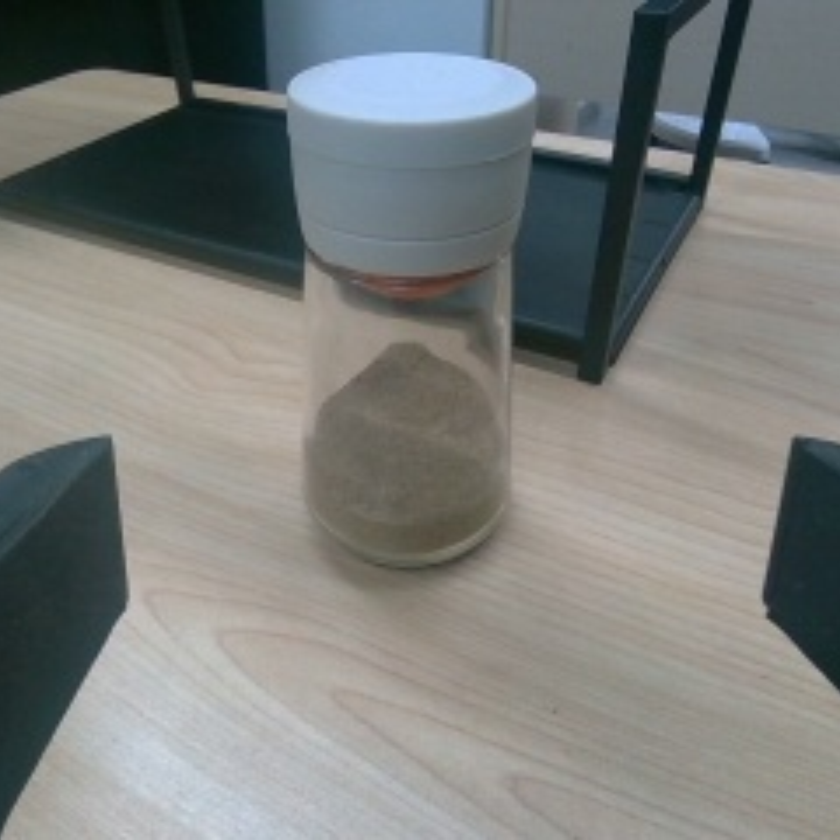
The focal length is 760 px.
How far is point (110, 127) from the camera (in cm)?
63.3
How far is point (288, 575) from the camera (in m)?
0.242
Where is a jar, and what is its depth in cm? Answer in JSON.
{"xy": [411, 120], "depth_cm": 16.6}
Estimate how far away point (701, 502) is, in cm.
27.5
